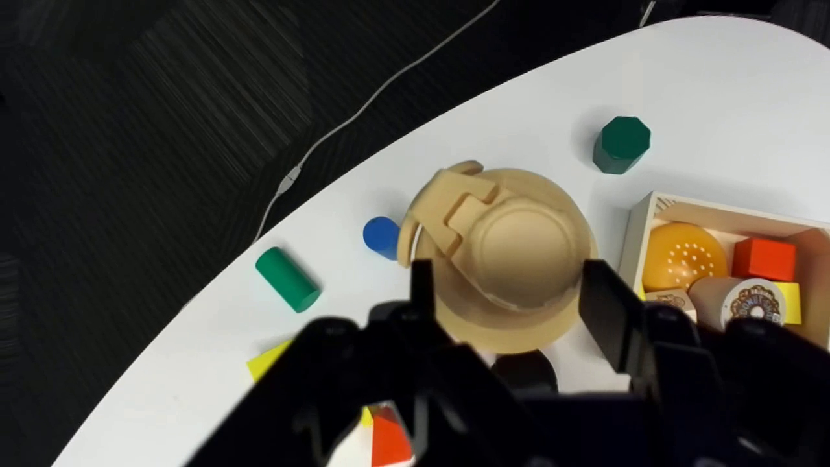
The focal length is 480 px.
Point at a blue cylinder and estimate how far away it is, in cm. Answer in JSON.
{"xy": [381, 231], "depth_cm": 37.8}
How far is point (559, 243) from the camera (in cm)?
16.8
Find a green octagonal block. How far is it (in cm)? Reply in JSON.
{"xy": [624, 140], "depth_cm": 38.3}
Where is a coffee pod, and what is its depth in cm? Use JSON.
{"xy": [727, 297], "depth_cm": 32.8}
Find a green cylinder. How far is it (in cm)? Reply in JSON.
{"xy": [283, 274], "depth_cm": 41.5}
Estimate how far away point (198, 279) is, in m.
1.166
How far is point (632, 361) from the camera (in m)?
0.125
